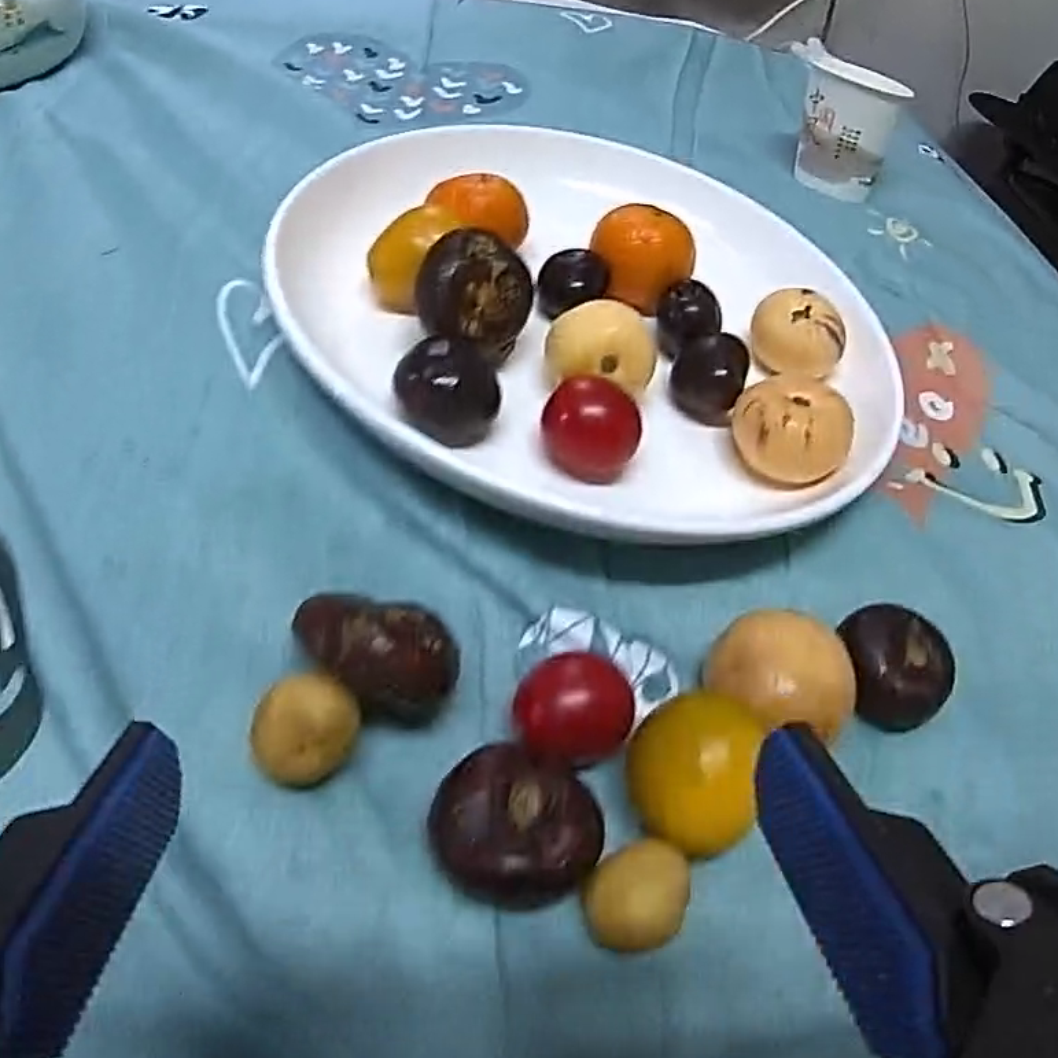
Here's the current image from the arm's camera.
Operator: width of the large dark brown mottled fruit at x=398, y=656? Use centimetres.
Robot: 2.6 cm wide.
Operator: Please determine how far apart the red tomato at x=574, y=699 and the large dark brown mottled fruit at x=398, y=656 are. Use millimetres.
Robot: It's about 46 mm.
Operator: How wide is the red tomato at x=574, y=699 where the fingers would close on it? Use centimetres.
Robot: Close to 3.0 cm.
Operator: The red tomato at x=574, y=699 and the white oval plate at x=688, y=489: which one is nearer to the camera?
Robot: The red tomato, by the look of it.
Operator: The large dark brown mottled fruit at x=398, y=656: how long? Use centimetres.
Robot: I'd guess 3.9 cm.
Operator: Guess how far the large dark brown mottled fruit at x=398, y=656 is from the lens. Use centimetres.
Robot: Its depth is about 19.9 cm.
